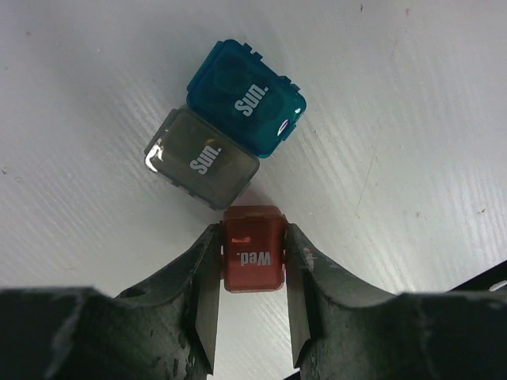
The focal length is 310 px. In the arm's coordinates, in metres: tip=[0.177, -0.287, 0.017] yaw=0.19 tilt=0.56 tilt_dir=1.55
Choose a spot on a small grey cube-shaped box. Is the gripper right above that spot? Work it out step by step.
Small grey cube-shaped box: at (203, 162)
Spot straight below the gripper: (253, 229)
Offset right in the image ≈ -0.021 m
Offset up in the image ≈ 0.038 m
Image right, in the arm's axes = (cos(yaw), sin(yaw)) = (cos(0.19), sin(0.19)) = (0.982, 0.189)
Image up, in the arm's axes = (-sin(yaw), cos(yaw)) = (-0.189, 0.982)
Move = offset right · image right + offset up · image up = -0.021 · (0.982, 0.189) + 0.038 · (-0.189, 0.982) = (-0.028, 0.033) m
Target = tip + move = (0.177, -0.287) + (-0.028, 0.033) = (0.149, -0.254) m
Length of the move = √((-0.028)² + 0.033²) = 0.043 m
Lined up (within 0.02 m)? 0.043 ≥ 0.02, so no
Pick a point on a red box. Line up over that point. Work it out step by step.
Red box: at (254, 229)
Spot straight below the gripper: (253, 229)
Offset right in the image ≈ -0.001 m
Offset up in the image ≈ 0.008 m
Image right, in the arm's axes = (cos(yaw), sin(yaw)) = (cos(0.19), sin(0.19)) = (0.982, 0.189)
Image up, in the arm's axes = (-sin(yaw), cos(yaw)) = (-0.189, 0.982)
Move = offset right · image right + offset up · image up = -0.001 · (0.982, 0.189) + 0.008 · (-0.189, 0.982) = (-0.002, 0.008) m
Target = tip + move = (0.177, -0.287) + (-0.002, 0.008) = (0.175, -0.279) m
Length of the move = √((-0.002)² + 0.008²) = 0.008 m
Lined up already (within 0.02 m)? 0.008 < 0.02, so yes
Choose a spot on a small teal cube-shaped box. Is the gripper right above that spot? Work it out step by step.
Small teal cube-shaped box: at (254, 104)
Spot straight below the gripper: (253, 229)
Offset right in the image ≈ -0.001 m
Offset up in the image ≈ 0.059 m
Image right, in the arm's axes = (cos(yaw), sin(yaw)) = (cos(0.19), sin(0.19)) = (0.982, 0.189)
Image up, in the arm's axes = (-sin(yaw), cos(yaw)) = (-0.189, 0.982)
Move = offset right · image right + offset up · image up = -0.001 · (0.982, 0.189) + 0.059 · (-0.189, 0.982) = (-0.012, 0.058) m
Target = tip + move = (0.177, -0.287) + (-0.012, 0.058) = (0.165, -0.229) m
Length of the move = √((-0.012)² + 0.058²) = 0.059 m
Lined up (within 0.02 m)? 0.059 ≥ 0.02, so no
